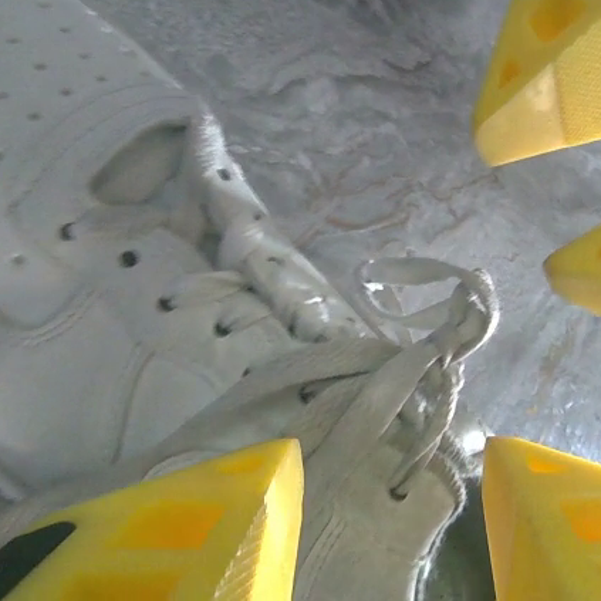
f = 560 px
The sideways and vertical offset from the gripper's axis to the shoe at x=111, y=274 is 6 centimetres left and 2 centimetres up.
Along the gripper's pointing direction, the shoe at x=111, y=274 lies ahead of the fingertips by 4 centimetres.
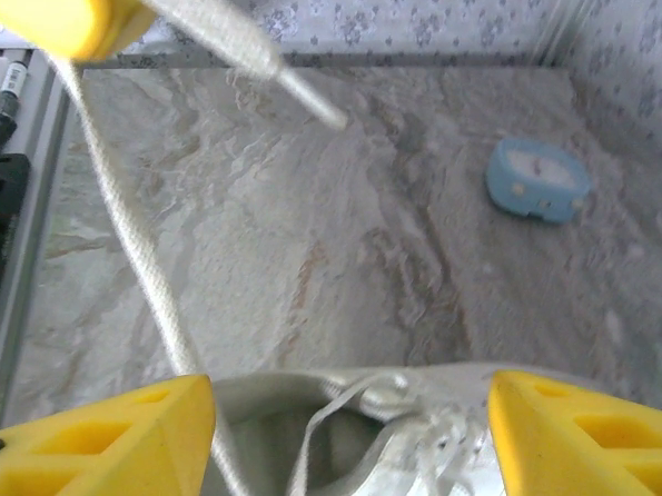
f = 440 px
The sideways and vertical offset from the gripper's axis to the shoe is 1 centimetre right and 10 centimetres down.
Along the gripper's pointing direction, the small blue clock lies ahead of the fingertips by 33 centimetres.
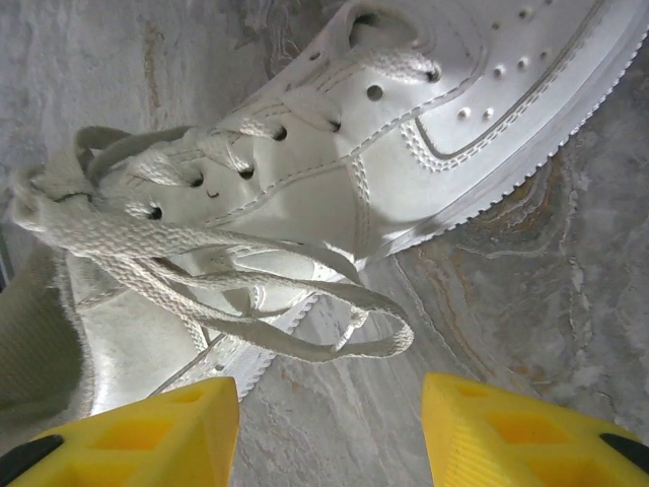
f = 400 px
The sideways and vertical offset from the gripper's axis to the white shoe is 2 centimetres right and 6 centimetres up.
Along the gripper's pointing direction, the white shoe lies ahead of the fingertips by 3 centimetres.
